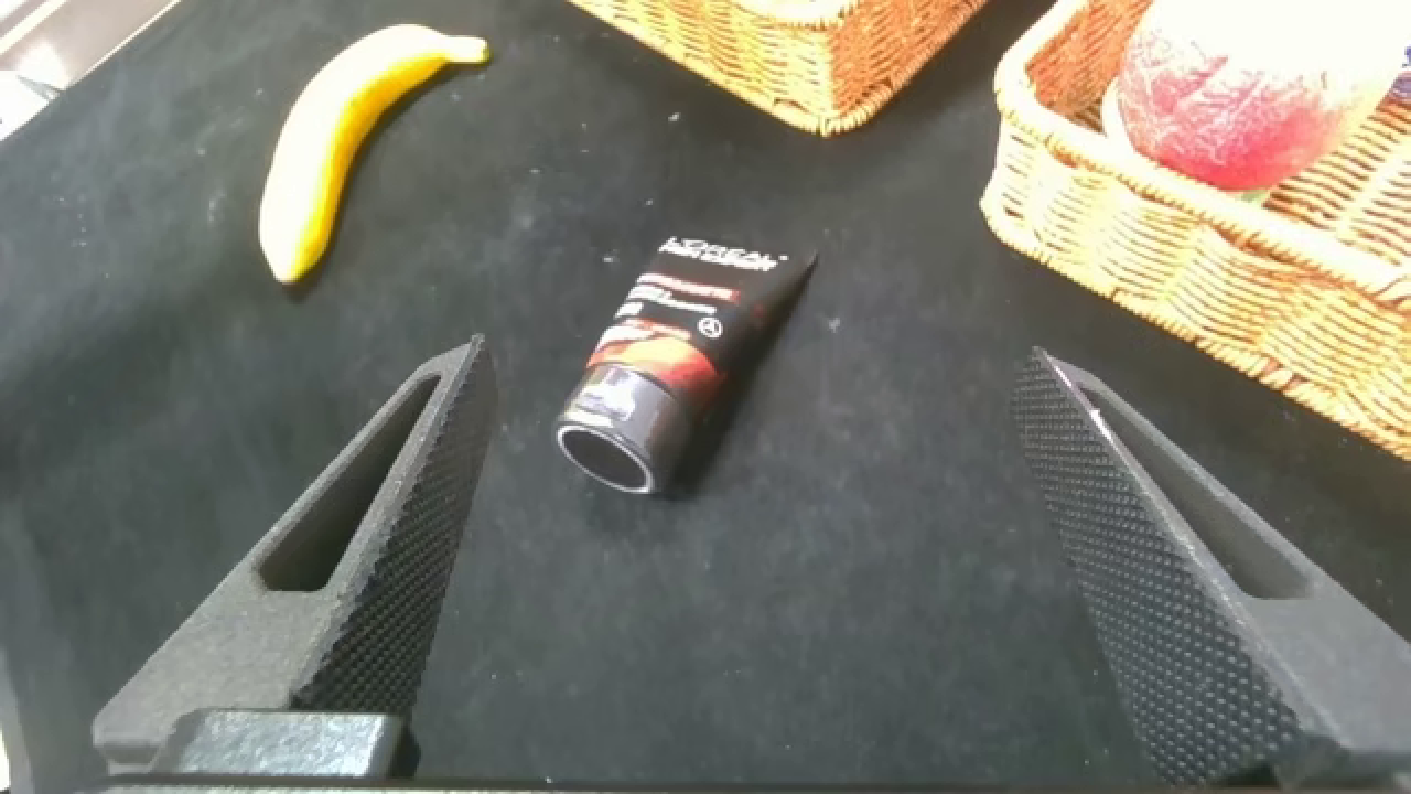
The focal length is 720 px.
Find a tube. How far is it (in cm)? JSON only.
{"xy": [708, 298], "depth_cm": 29.3}
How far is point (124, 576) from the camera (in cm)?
34.7
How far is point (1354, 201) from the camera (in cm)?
25.8
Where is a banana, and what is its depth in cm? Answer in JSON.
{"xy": [384, 65], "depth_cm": 42.9}
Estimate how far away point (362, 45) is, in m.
0.434
